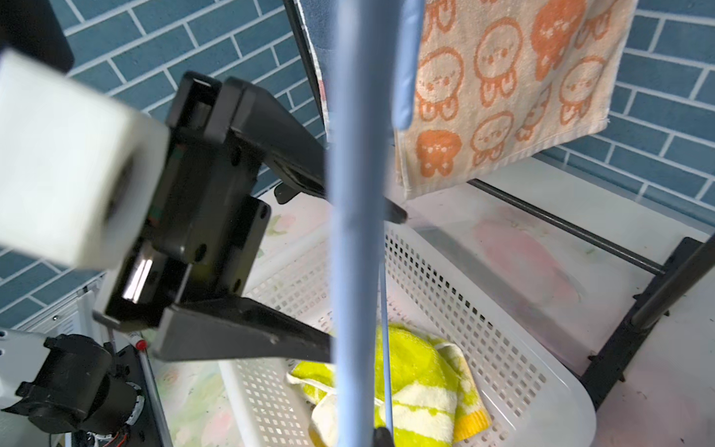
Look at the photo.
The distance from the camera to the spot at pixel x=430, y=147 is 35.1 cm.
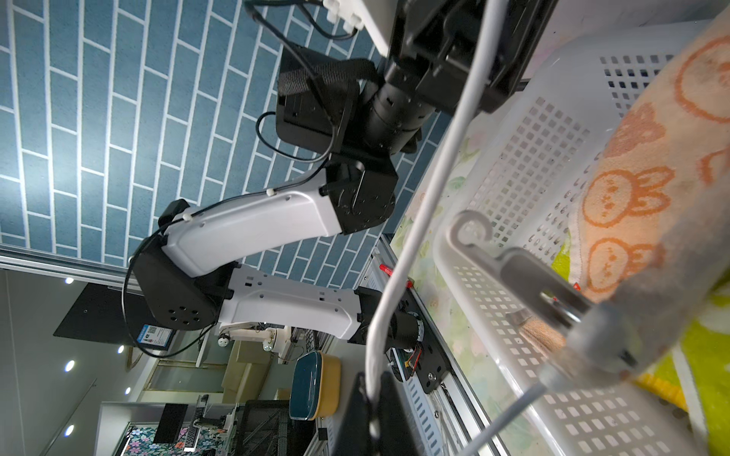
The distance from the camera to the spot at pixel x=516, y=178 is 32.0 cm.
